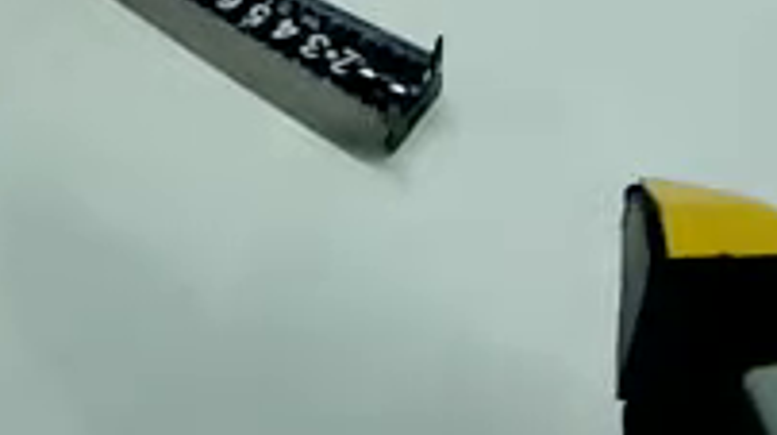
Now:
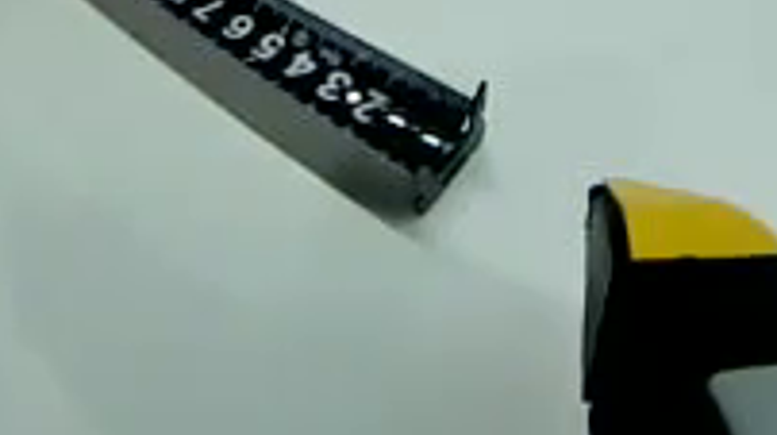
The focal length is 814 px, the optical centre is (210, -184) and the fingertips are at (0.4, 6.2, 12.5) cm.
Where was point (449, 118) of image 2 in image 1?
[412, 70]
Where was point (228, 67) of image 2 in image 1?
[222, 32]
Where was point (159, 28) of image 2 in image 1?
[158, 1]
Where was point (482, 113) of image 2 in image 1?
[440, 65]
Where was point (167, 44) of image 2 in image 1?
[164, 14]
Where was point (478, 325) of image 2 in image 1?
[444, 247]
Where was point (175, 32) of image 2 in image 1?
[173, 4]
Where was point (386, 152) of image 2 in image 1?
[360, 97]
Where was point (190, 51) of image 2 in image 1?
[186, 20]
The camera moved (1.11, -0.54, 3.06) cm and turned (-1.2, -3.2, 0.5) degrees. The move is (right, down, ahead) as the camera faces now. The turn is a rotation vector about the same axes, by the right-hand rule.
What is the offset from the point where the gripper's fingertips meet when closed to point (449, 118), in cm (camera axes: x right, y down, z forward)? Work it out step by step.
In image 1: (412, 70)
Lens distortion: too large to triangulate
Estimated depth ≈ 15.5 cm
Right of the camera ≈ 4.9 cm
Down from the camera ≈ 6.2 cm
From the fingertips = (right, down, depth) − fingertips = (4.9, 6.2, 15.5) − (0.4, 6.2, 12.5) = (4.5, 0.0, 3.0) cm
Between the fingers? no
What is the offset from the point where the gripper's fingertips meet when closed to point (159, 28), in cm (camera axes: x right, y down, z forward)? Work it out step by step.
In image 1: (158, 1)
Lens distortion: small
With the camera's turn undone = (158, 1) rotated by (1.2, 3.2, -0.5) degrees = (205, -17)
Parallax in x = 205 − 159 = 46 px
Pixels from centre = 205 − 210 = -5 px
Depth = (focal length × move right − pixels from centre × move ahead) / parallax = (814 × 1.11 − (-5) × 3.06) / 46 = (903.54 − (-15.3)) / 46 = 918.84 / 46 = 20.0 cm
Right of the camera ≈ -1.3 cm
Down from the camera ≈ 5.4 cm
From the fingertips = (right, down, depth) − fingertips = (-1.3, 5.4, 20.0) − (0.4, 6.2, 12.5) = (-1.7, -0.8, 7.5) cm
Between the fingers? no
